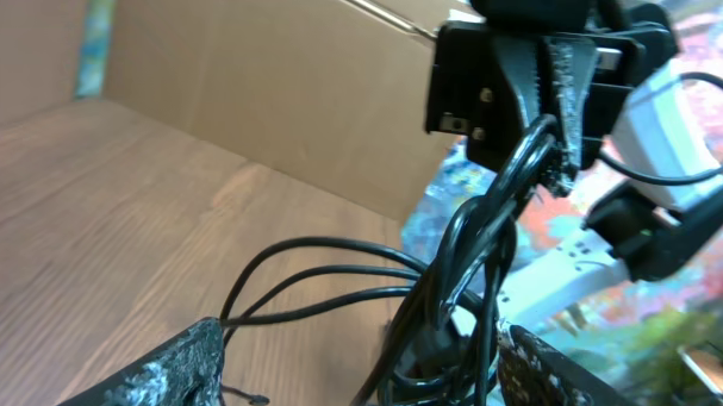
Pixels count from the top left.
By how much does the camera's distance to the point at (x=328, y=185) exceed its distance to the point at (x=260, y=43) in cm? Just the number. 15.4
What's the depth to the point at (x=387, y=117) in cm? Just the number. 91.3
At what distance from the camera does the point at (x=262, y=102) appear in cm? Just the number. 90.7
